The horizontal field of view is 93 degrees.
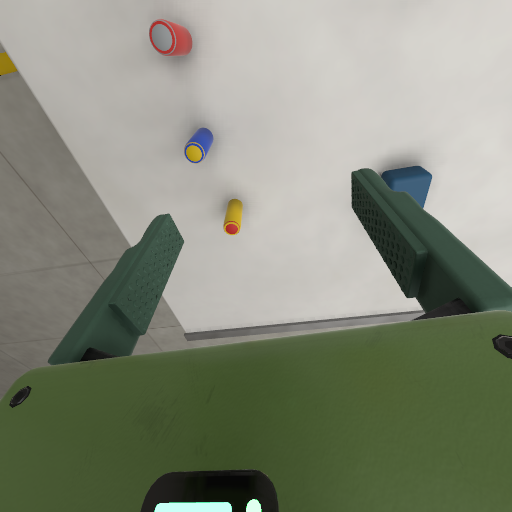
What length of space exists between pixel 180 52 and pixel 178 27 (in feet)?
0.067

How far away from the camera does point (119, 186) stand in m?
0.421

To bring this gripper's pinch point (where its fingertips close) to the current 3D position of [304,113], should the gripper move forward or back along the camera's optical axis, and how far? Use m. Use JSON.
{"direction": "forward", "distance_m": 0.204}

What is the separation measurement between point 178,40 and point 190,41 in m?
0.057

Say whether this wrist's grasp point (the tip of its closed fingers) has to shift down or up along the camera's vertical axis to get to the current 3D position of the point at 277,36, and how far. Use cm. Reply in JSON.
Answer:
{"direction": "up", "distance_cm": 24.0}

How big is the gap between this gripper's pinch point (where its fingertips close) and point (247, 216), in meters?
0.317

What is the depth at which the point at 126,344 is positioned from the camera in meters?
0.098

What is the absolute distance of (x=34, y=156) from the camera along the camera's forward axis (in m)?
1.212

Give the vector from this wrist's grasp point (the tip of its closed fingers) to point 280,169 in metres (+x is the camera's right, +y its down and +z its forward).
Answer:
(0.038, -0.115, 0.256)

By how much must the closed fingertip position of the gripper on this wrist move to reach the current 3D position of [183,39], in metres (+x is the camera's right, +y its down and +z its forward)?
(-0.080, -0.208, 0.120)

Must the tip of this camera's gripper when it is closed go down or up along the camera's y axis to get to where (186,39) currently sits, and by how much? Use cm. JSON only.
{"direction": "up", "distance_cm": 21.7}

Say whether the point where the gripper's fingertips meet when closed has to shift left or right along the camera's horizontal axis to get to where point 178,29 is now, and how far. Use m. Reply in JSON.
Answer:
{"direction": "left", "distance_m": 0.082}

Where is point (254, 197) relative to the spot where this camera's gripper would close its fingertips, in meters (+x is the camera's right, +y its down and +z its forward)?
(-0.004, -0.077, 0.288)

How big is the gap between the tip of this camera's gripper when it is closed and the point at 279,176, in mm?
286

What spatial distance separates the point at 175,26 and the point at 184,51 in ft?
0.110

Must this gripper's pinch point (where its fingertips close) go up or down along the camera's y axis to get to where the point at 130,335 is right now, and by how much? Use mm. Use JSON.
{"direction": "down", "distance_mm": 60}

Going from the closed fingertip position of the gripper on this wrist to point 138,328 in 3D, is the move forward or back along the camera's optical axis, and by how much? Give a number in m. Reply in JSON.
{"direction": "back", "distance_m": 0.042}

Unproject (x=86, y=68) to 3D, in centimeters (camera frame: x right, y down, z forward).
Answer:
(-22.1, -24.4, 31.7)

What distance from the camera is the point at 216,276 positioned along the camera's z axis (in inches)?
21.98

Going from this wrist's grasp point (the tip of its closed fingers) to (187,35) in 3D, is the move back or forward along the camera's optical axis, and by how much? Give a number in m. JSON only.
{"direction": "forward", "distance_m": 0.137}
